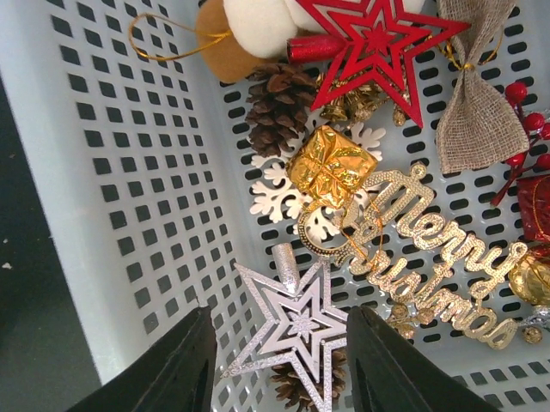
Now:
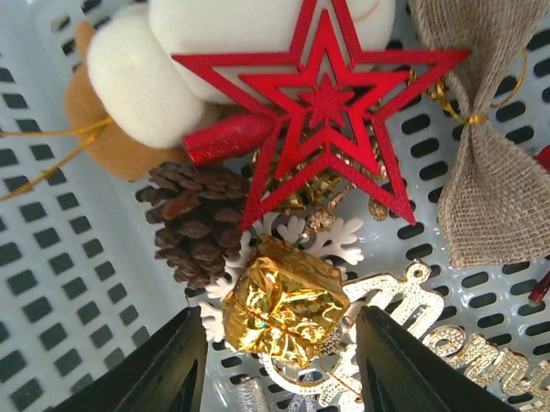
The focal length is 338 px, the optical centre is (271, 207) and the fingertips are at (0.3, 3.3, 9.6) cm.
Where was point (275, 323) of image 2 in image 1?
[326, 170]
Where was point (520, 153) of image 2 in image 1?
[493, 89]
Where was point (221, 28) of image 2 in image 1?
out of view
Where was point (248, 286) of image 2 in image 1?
[315, 140]
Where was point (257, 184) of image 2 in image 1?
[326, 82]
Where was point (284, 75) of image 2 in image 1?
[354, 16]
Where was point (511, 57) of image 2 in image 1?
[494, 28]
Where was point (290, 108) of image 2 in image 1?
[355, 38]
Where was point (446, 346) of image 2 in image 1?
[431, 228]
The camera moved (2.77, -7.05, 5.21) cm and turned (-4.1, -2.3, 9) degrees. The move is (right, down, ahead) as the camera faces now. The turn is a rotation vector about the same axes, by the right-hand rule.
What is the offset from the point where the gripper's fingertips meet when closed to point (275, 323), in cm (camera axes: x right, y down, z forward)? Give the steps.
Match in image 1: (326, 170)
Lens distortion: small
With the camera's turn undone = (326, 170) rotated by (4.1, 2.3, -9) degrees = (332, 136)
Disparity in y = 136 − 323 = -187 px
Pixels from centre = 136 − 207 = -71 px
Depth = (focal length × move down − pixels from centre × move ahead) ÷ disparity = (338 × (-7.05) − (-71) × 5.21) ÷ (-187) = (-2382.9 − (-369.91)) ÷ (-187) = -2012.99 ÷ (-187) = 10.8 cm
Right of the camera = (x − centre x) × depth ÷ focal length = (275 − 271) × 10.8 ÷ 338 = 0.1 cm
Down from the camera = (y − centre y) × depth ÷ focal length = (323 − 207) × 10.8 ÷ 338 = 3.7 cm
From the fingertips = (right, down, depth) − fingertips = (0.1, 3.7, 10.8) − (0.3, 3.3, 9.6) = (-0.2, 0.4, 1.2) cm
If I closed now, would that point be between the fingertips? maybe
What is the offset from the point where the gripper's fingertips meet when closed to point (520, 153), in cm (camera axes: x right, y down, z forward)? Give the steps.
Match in image 1: (493, 89)
Lens distortion: small
With the camera's turn undone = (493, 89) rotated by (4.1, 2.3, -9) degrees = (496, 21)
Disparity in y = 21 − 153 = -132 px
Pixels from centre = 21 − 207 = -186 px
Depth = (focal length × move down − pixels from centre × move ahead) ÷ disparity = (338 × (-7.05) − (-186) × 5.21) ÷ (-132) = (-2382.9 − (-969.06)) ÷ (-132) = -1413.84 ÷ (-132) = 10.7 cm
Right of the camera = (x − centre x) × depth ÷ focal length = (520 − 271) × 10.7 ÷ 338 = 7.9 cm
Down from the camera = (y − centre y) × depth ÷ focal length = (153 − 207) × 10.7 ÷ 338 = -1.7 cm
From the fingertips = (right, down, depth) − fingertips = (7.9, -1.7, 10.7) − (0.3, 3.3, 9.6) = (7.6, -5.0, 1.1) cm
If I closed now, would that point be between the fingertips? no
